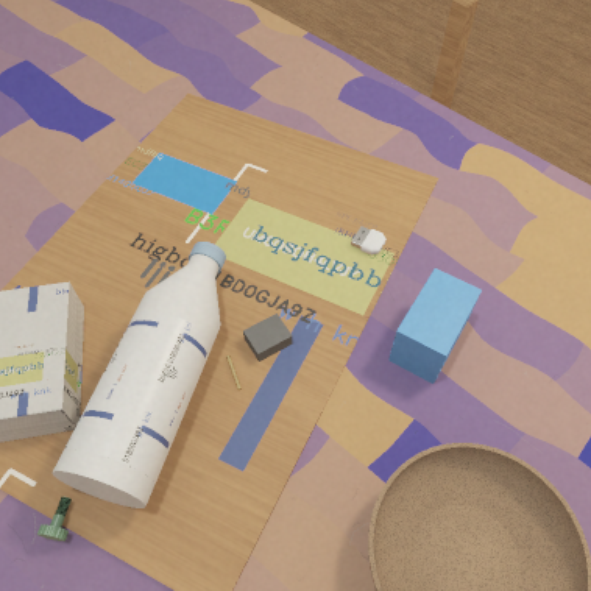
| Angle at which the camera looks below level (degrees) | 57 deg |
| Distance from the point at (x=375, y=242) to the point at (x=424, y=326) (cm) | 12.4 centimetres |
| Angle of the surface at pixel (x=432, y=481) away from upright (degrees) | 54 deg |
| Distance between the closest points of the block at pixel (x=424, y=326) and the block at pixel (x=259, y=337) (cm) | 8.3 centimetres |
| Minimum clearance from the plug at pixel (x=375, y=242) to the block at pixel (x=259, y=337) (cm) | 10.9 centimetres |
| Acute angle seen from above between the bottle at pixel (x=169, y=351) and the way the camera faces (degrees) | 16 deg |
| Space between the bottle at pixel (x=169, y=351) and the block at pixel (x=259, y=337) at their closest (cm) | 2.0 centimetres |
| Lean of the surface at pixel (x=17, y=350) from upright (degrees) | 90 deg |
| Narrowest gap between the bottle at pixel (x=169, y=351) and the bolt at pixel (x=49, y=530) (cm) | 0.7 centimetres |
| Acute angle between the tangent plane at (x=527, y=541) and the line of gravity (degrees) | 63 deg |
